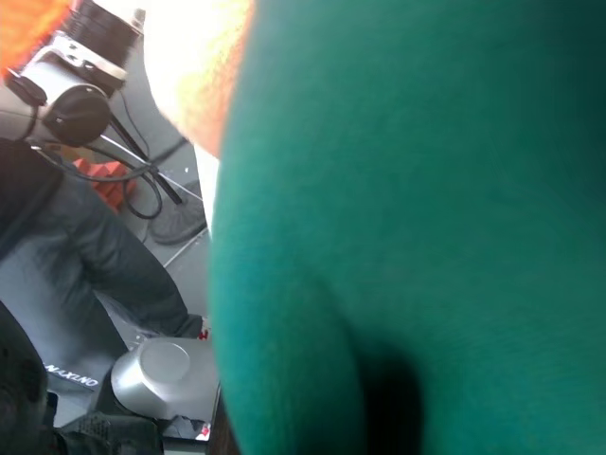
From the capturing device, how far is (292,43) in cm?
6.9

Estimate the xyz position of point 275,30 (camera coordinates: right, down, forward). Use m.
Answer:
(-0.004, -0.037, 0.071)

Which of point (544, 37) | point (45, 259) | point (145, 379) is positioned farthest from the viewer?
point (45, 259)

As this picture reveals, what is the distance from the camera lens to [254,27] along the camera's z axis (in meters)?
0.074

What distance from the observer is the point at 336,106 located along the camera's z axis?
0.068m

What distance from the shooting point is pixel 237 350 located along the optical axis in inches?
2.58

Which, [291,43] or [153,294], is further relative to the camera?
[153,294]

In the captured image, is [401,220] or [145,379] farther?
[145,379]

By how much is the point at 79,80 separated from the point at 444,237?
1.261 ft

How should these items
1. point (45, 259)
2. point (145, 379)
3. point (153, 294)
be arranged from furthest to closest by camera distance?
point (153, 294)
point (45, 259)
point (145, 379)

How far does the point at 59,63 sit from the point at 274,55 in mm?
355

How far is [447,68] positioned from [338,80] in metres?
0.018

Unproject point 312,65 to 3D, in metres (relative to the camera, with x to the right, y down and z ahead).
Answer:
(0.003, -0.029, 0.067)

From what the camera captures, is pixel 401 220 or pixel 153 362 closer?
pixel 401 220

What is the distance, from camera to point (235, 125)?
7.3 cm

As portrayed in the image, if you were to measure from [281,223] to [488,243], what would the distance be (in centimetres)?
3.4

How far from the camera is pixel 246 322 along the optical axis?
6.6 cm

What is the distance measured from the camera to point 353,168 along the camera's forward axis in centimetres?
6.8

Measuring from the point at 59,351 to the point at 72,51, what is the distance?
0.524 m

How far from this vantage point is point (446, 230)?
0.056 metres

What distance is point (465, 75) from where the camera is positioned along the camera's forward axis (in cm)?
6.1

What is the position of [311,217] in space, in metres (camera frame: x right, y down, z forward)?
(0.003, -0.002, 0.069)
